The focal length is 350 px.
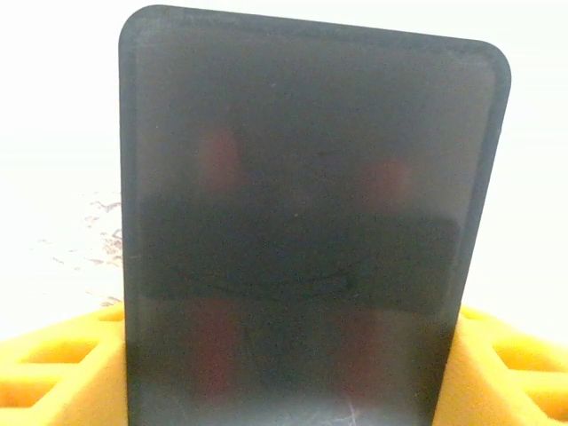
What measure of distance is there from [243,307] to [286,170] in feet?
0.09

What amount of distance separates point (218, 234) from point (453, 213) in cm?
4.5

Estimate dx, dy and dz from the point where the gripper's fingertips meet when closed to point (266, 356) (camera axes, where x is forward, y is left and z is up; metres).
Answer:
(-0.021, 0.005, 0.005)

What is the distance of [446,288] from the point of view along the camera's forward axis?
0.07 meters

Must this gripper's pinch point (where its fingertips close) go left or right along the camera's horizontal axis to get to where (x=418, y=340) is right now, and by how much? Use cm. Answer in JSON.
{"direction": "right", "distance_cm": 2.7}

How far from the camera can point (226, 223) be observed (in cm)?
6.5

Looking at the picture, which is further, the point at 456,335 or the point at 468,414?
the point at 456,335

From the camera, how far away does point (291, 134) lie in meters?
0.06

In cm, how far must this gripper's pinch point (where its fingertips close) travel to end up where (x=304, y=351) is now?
2.2

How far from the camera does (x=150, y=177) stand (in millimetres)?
62

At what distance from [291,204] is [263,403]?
0.04 meters

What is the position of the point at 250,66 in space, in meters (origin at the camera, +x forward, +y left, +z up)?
(0.058, 0.005, 0.024)

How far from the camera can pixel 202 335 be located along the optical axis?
0.07 m

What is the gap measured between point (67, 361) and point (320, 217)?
0.06 metres

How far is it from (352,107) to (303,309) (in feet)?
0.13

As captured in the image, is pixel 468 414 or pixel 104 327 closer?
pixel 468 414

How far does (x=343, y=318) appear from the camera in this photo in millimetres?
71

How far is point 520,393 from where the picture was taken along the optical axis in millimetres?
55

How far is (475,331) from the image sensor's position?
7.2 cm

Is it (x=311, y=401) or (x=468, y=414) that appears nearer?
(x=468, y=414)

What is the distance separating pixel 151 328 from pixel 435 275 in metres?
0.06

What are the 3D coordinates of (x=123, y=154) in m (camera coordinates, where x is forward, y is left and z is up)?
(0.061, 0.028, 0.010)

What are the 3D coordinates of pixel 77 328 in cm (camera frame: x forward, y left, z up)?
(7.2, 4.3, -2.4)

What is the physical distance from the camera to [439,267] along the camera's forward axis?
2.70 inches
